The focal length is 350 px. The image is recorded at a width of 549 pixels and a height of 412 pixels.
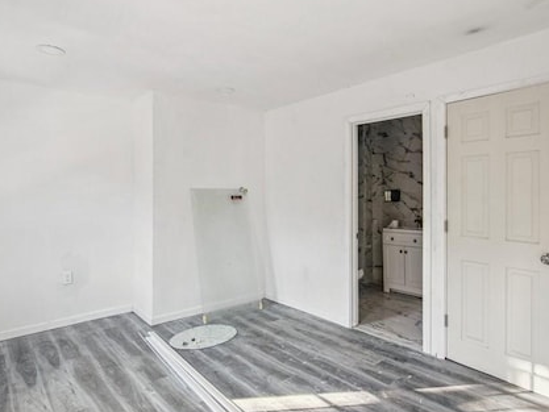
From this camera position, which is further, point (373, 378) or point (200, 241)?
point (200, 241)

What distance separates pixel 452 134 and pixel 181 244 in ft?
9.67

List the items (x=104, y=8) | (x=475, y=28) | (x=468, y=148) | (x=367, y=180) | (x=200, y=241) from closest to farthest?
1. (x=104, y=8)
2. (x=475, y=28)
3. (x=468, y=148)
4. (x=200, y=241)
5. (x=367, y=180)

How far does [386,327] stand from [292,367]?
1348mm

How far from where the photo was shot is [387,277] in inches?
204

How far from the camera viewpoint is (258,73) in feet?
10.7

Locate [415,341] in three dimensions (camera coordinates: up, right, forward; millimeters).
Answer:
(-1286, 1325, 3424)

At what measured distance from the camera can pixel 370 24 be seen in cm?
237

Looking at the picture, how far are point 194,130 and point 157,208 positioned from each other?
3.38 feet

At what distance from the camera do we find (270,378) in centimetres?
278

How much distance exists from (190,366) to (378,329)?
197 centimetres

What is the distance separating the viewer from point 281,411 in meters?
2.36

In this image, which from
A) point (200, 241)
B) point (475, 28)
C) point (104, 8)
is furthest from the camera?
point (200, 241)

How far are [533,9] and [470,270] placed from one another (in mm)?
1894

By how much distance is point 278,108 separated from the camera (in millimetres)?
4598

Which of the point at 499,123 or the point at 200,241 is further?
the point at 200,241

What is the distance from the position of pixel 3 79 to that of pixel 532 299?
4.98 m

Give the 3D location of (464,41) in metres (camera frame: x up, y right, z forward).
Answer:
(1.23, 1.40, 2.67)

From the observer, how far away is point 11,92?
3350 millimetres

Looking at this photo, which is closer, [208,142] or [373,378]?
[373,378]

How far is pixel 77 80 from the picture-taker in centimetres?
337

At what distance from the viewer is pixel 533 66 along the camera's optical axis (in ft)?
8.49

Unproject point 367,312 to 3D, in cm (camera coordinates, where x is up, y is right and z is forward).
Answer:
(-128, 110, 428)
